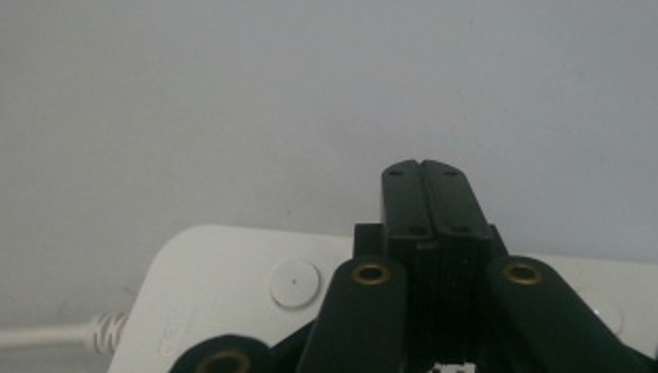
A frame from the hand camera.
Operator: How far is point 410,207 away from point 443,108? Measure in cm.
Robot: I'd say 12.9 centimeters.
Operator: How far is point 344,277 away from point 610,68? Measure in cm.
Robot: I'd say 19.8 centimeters.
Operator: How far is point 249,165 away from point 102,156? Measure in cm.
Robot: I'd say 6.6 centimeters.
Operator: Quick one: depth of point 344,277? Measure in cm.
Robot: Roughly 6.9 centimeters.
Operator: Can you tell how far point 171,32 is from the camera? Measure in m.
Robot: Roughly 0.245 meters from the viewpoint.
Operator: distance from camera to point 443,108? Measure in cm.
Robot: Approximately 20.1 centimeters.
